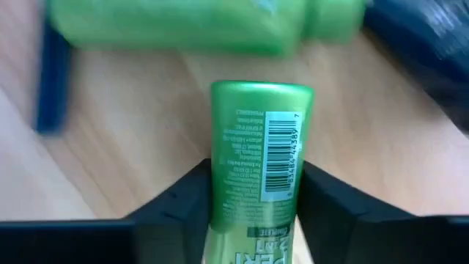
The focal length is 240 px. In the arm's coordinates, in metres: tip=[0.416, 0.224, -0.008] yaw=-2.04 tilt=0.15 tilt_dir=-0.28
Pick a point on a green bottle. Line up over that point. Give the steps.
Green bottle: pixel (261, 110)
Where the gripper would land: (256, 173)
Error right in the picture ≈ -0.002 m
Error up in the picture ≈ 0.033 m
Picture right, in the arm's axes = (cos(yaw), sin(yaw)) = (cos(-2.04), sin(-2.04)) = (-0.452, -0.892)
Picture up, in the arm's axes = (-sin(yaw), cos(yaw)) = (0.892, -0.452)
Move = error right × picture right + error up × picture up = -0.002 × (-0.452, -0.892) + 0.033 × (0.892, -0.452) = (0.030, -0.013) m
Goal = tip + move = (0.416, 0.224) + (0.030, -0.013) = (0.446, 0.211) m
Length of the move = √(0.030² + (-0.013)²) = 0.033 m
Lined up before moving (within 0.02 m)? 0.033 ≥ 0.02, so no
